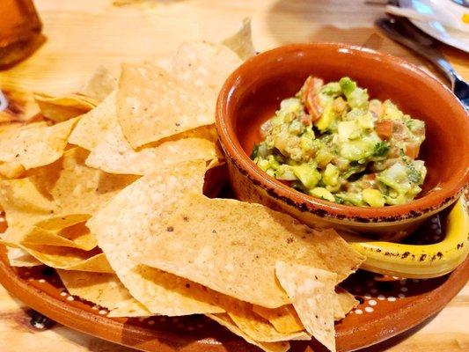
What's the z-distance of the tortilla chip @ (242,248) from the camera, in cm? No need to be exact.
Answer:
35
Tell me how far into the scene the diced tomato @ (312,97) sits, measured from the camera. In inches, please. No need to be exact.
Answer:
16
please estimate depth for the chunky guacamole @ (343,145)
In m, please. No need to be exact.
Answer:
0.37
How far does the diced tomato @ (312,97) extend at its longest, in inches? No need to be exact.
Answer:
1
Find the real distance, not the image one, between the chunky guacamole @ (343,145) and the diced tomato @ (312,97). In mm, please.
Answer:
42
